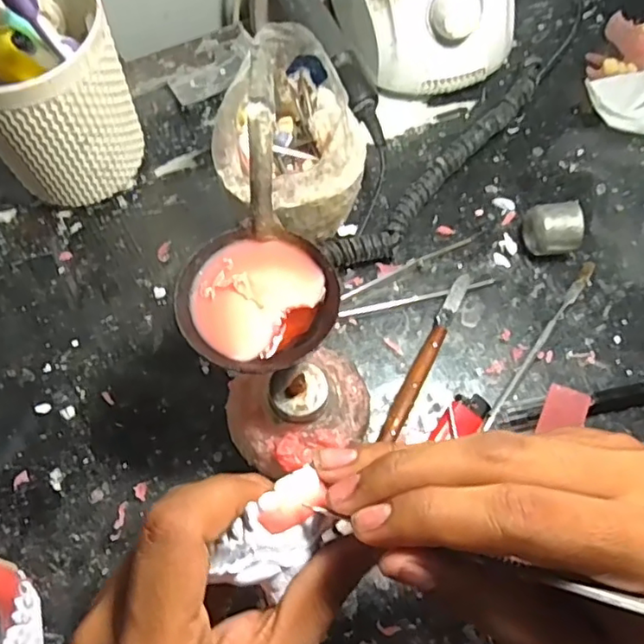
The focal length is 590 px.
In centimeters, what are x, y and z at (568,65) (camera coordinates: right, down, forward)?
(18.0, -18.7, 45.8)

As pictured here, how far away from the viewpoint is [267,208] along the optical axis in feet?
0.901

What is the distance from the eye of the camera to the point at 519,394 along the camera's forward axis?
13.87 inches

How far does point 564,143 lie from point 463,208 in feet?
0.297

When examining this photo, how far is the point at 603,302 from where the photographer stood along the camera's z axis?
1.243 feet

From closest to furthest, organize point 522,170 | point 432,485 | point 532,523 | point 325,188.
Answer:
point 532,523
point 432,485
point 325,188
point 522,170

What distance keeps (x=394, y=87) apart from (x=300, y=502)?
1.069 ft

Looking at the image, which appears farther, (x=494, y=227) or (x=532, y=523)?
(x=494, y=227)

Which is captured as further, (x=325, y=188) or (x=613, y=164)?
(x=613, y=164)

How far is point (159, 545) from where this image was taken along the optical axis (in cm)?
17.0

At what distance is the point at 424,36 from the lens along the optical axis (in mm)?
408

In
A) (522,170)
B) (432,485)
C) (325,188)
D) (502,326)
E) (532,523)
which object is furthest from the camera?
(522,170)

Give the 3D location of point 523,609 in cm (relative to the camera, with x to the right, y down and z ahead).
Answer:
(6.3, 9.0, 18.0)

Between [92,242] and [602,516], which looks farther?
[92,242]

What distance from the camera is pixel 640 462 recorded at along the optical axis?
0.179 metres

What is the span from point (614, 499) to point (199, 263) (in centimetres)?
19.0

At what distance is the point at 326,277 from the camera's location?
27.1 cm

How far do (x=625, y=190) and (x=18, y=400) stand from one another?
41.4 centimetres

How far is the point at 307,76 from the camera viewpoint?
0.355 metres

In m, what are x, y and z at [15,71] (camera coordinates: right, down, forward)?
(-0.155, -0.126, 0.304)

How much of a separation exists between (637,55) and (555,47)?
0.185 feet

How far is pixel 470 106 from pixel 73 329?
12.50 inches

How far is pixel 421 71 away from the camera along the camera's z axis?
1.376 ft
